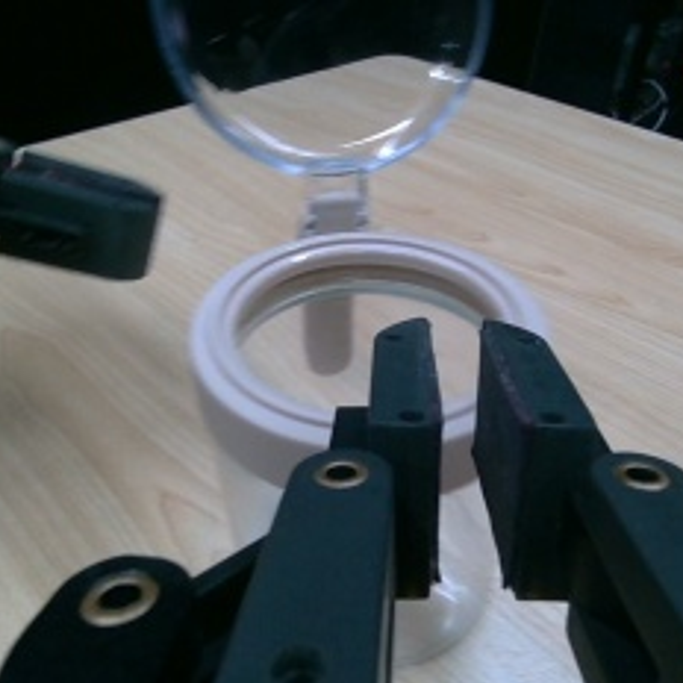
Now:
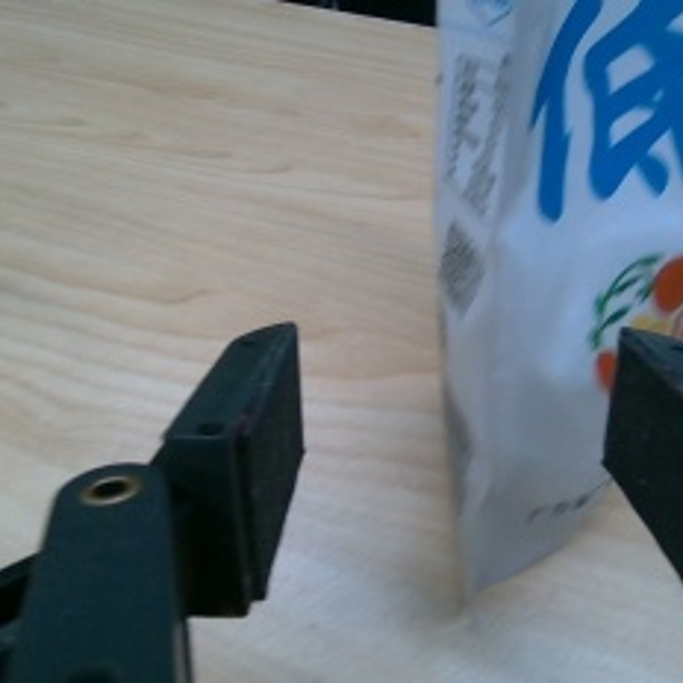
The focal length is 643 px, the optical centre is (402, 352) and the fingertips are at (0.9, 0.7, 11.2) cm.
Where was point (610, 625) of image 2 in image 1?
out of view
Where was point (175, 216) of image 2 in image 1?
[682, 415]
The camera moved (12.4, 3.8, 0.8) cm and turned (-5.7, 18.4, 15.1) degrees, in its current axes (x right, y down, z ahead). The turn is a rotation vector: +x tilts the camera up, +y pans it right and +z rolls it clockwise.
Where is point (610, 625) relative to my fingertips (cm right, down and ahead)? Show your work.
Match in image 1: out of view, so can't triangulate
Depth by eye ≈ 15.8 cm
Right of the camera = (x − centre x) × depth ÷ focal length = (610 − 402) × 15.8 ÷ 643 = 5.1 cm
Down from the camera = (y − centre y) × depth ÷ focal length = (625 − 352) × 15.8 ÷ 643 = 6.7 cm
From the fingertips = (right, down, depth) − fingertips = (5.1, 6.7, 15.8) − (0.9, 0.7, 11.2) = (4.2, 6.0, 4.6) cm
Between the fingers? no
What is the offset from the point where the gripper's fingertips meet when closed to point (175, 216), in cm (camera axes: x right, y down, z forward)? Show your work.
Match in image 1: (682, 415)
Lens distortion: small
Without the rotation = (682, 415) rotated by (5.7, -18.4, -15.1) degrees = (460, 305)
Disparity in x = 460 − 175 = 285 px
Pixels from centre = 460 − 402 = 58 px
Depth = (focal length × move right − pixels from centre × move ahead) ÷ disparity = (643 × 12.4 − 58 × 0.8) ÷ 285 = (7973.2 − 46.4) ÷ 285 = 7926.8 ÷ 285 = 27.8 cm
Right of the camera = (x − centre x) × depth ÷ focal length = (175 − 402) × 27.8 ÷ 643 = -9.8 cm
Down from the camera = (y − centre y) × depth ÷ focal length = (216 − 352) × 27.8 ÷ 643 = -5.9 cm
From the fingertips = (right, down, depth) − fingertips = (-9.8, -5.9, 27.8) − (0.9, 0.7, 11.2) = (-10.7, -6.6, 16.6) cm
Between the fingers? no
